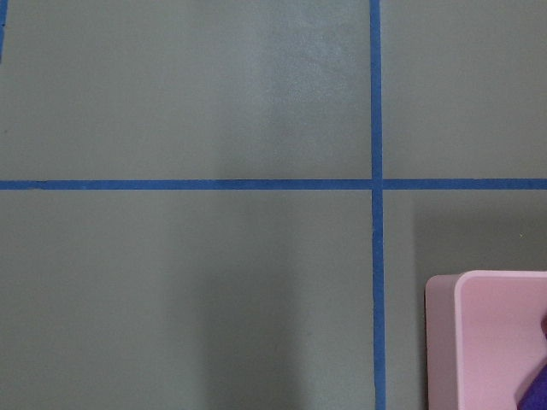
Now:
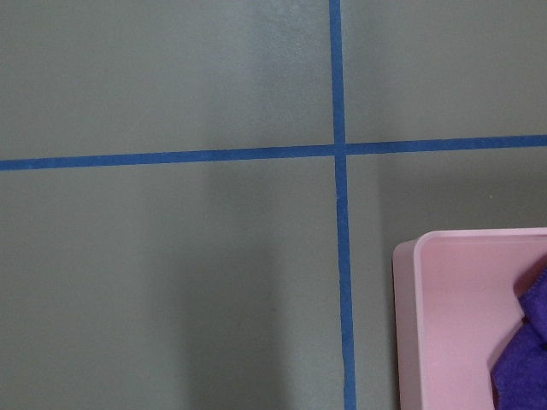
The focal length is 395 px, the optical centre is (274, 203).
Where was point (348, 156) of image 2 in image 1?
[384, 191]
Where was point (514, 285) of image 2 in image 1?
[541, 322]
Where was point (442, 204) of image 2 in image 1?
[473, 240]
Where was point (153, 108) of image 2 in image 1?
[202, 138]
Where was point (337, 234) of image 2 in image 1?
[372, 264]
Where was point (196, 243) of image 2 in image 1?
[237, 267]
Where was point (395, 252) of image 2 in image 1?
[428, 284]
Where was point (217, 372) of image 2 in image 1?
[253, 392]
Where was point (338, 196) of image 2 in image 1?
[374, 228]
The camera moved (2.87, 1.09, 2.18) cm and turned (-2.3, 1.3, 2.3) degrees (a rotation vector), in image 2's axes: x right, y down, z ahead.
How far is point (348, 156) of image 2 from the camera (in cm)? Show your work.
In image 1: (384, 191)
Lens distortion: small
Corrected for the turn = (384, 191) rotated by (2.3, -1.3, -2.3) degrees = (374, 171)
Shift in x = 374 - 348 = 26 px
Pixels from centre = 374 - 274 = 100 px
Depth = (focal length · move right - pixels from centre · move ahead) / shift = (395 · 2.87 - 100 · 2.18) / 26 = (1133.65 - 218) / 26 = 915.65 / 26 = 35.2 cm
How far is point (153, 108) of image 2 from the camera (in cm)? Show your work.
In image 1: (202, 138)
Lens distortion: small
Corrected for the turn = (202, 138) rotated by (2.3, -1.3, -2.3) degrees = (189, 124)
Shift in x = 189 - 153 = 36 px
Pixels from centre = 189 - 274 = -85 px
Depth = (focal length · move right - pixels from centre · move ahead) / shift = (395 · 2.87 - (-85) · 2.18) / 36 = (1133.65 - (-185.3)) / 36 = 1318.95 / 36 = 36.6 cm
